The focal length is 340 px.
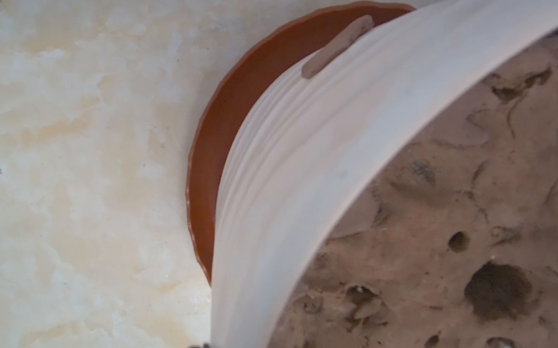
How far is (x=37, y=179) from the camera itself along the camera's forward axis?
199 mm

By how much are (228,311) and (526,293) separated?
0.12 meters

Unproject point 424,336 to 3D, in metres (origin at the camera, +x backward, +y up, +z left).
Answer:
(-0.145, -0.058, -0.053)

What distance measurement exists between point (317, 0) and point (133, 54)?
0.383ft

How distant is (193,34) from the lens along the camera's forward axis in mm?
199

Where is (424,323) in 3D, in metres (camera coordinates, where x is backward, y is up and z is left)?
(-0.143, -0.052, -0.053)

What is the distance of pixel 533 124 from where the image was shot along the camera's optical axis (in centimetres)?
12.5

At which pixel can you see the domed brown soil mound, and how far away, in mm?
(478,262), 139 mm

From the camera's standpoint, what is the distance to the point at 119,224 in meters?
0.22

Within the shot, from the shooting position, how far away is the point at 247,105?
20.3 cm

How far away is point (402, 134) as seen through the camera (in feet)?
0.22

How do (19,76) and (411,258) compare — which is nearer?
(411,258)

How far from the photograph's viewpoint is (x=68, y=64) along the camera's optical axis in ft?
0.61

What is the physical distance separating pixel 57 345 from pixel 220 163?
7.32 inches

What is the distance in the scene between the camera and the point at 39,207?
0.20 meters

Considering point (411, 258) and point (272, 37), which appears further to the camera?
point (272, 37)

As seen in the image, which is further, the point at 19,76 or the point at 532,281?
the point at 19,76

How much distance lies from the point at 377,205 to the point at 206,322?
7.26 inches

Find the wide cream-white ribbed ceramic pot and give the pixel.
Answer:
(269, 136)
